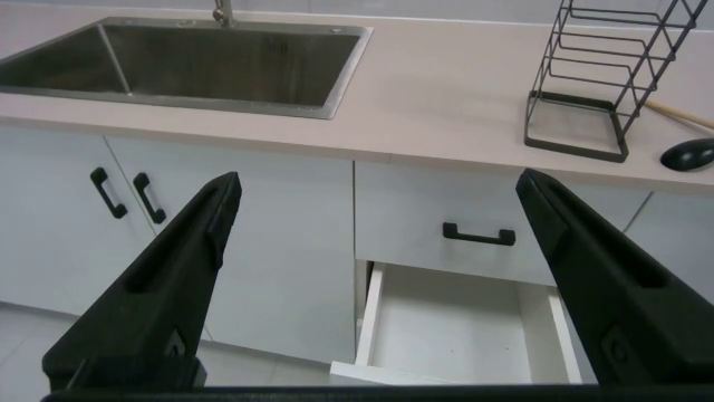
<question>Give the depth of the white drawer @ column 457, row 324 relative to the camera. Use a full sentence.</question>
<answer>From the viewpoint of this photo, the white drawer @ column 457, row 324 is 28.9 inches away.</answer>
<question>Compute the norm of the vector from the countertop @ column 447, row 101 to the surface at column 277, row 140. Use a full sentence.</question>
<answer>Going straight from the countertop @ column 447, row 101 to the surface at column 277, row 140 covers 10.7 inches.</answer>
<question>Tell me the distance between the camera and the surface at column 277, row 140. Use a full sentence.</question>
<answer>The camera sees the surface at column 277, row 140 at a depth of 19.1 inches.</answer>
